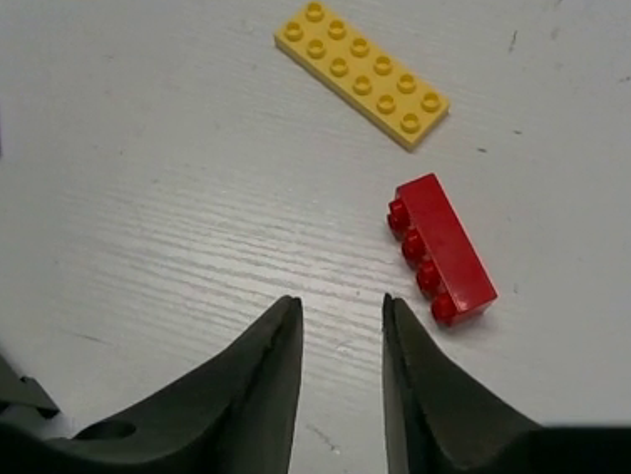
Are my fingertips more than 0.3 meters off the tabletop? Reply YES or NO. NO
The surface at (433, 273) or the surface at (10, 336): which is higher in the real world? Of the surface at (433, 273) and the surface at (10, 336), the surface at (433, 273) is higher.
